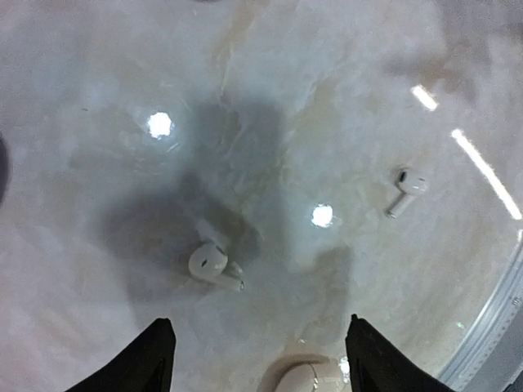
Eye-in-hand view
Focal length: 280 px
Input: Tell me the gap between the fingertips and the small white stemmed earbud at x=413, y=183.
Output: About 118 millimeters
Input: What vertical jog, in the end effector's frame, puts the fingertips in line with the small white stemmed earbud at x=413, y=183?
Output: 31 millimeters up
